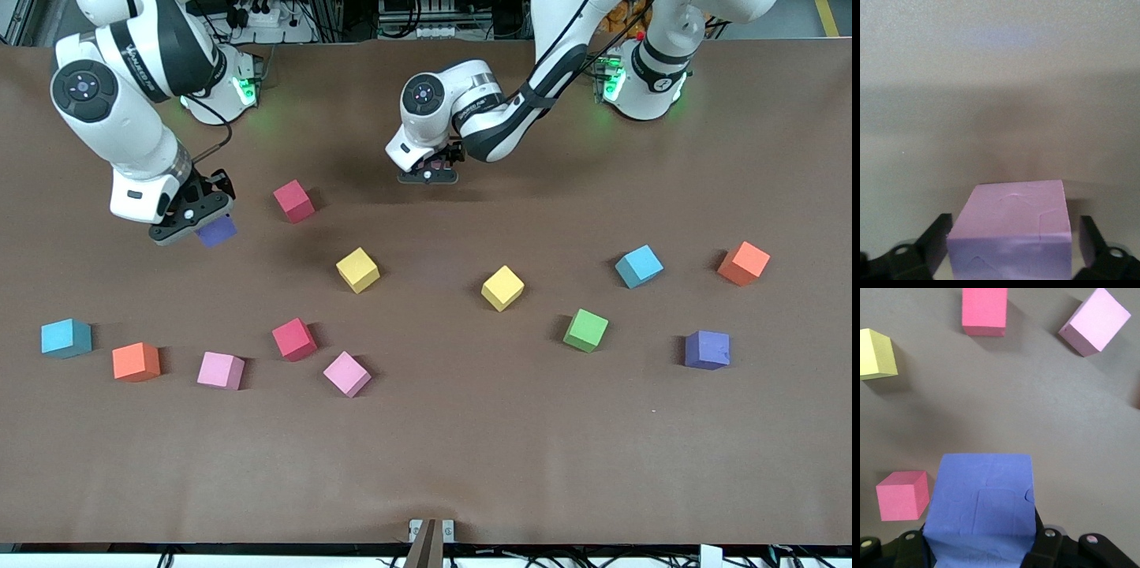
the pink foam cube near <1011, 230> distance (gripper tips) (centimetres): 6
